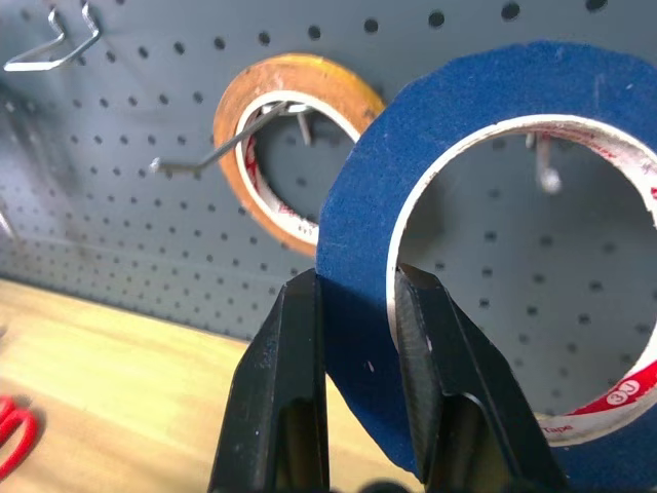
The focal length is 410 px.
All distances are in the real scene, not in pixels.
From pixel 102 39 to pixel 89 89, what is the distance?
39 millimetres

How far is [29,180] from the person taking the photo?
1.108 ft

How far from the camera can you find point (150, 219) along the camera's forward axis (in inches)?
11.95

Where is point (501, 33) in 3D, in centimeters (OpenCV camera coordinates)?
(6.7, -8.1, 15.0)

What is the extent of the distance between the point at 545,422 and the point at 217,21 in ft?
0.672

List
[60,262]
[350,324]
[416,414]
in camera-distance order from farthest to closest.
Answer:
[60,262], [350,324], [416,414]

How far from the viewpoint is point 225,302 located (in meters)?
0.333

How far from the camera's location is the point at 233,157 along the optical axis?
204 millimetres

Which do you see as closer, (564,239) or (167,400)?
(564,239)

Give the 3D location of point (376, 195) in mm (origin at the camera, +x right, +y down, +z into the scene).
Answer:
(12, -13, 97)

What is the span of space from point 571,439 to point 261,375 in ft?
0.272

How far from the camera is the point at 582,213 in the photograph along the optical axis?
17.3 cm

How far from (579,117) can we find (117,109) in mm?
250

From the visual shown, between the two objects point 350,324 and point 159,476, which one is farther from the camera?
point 159,476

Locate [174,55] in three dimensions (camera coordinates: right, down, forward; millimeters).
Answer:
(-79, -101, 208)

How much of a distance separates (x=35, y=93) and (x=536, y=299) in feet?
1.124

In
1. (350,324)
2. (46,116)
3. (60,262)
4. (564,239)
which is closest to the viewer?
(350,324)

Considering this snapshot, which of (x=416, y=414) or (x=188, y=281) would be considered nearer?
(x=416, y=414)

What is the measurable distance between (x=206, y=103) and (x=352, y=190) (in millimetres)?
154

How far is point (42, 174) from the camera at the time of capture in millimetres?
325

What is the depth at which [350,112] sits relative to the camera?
6.68 inches

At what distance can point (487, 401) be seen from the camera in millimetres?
61

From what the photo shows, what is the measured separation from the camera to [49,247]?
15.61 inches
